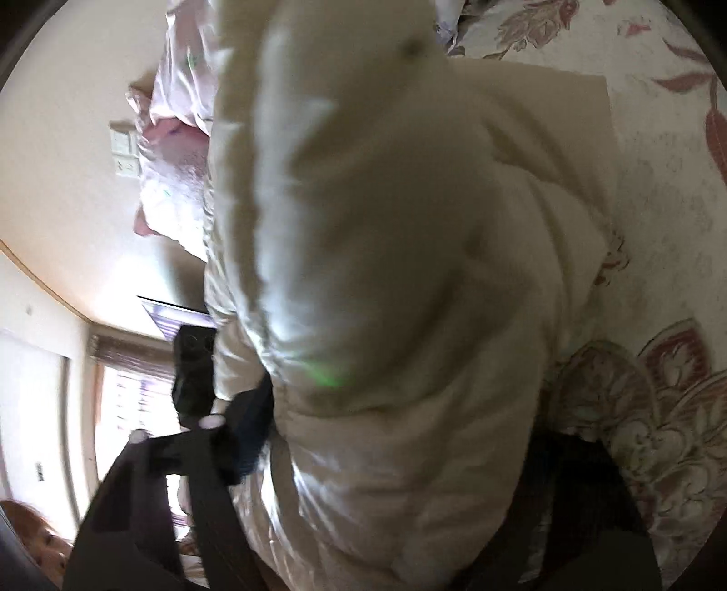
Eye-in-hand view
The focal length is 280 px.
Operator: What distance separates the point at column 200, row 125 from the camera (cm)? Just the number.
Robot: 31.6
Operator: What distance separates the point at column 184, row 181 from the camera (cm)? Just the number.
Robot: 40.3
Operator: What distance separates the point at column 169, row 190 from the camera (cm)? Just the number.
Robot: 42.5
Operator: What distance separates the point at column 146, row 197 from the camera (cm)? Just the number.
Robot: 47.5
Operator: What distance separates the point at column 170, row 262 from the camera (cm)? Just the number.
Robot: 89.2
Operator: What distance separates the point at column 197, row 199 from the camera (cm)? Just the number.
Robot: 43.8
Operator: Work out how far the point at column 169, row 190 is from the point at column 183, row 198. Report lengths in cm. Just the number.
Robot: 3.8
